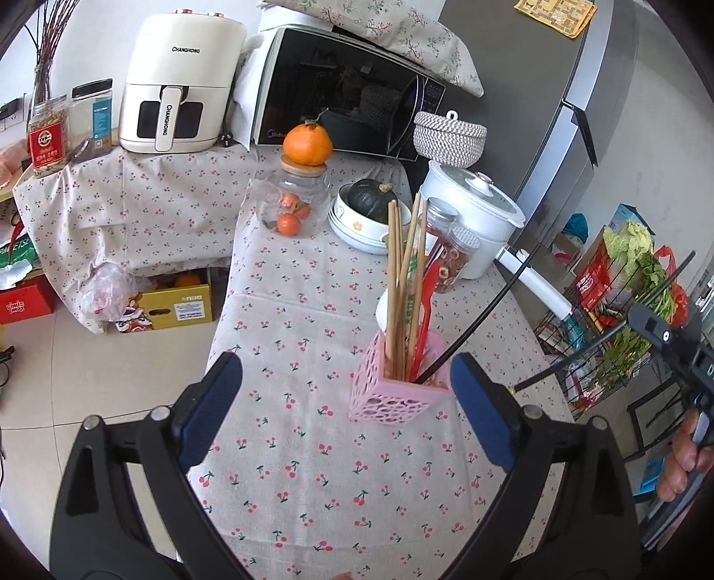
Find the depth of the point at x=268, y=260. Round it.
41cm.
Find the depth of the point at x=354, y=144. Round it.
58cm.
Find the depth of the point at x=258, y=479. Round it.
20cm.
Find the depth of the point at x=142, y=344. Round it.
52cm.
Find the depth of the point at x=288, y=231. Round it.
47cm.
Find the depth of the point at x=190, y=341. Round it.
59cm.
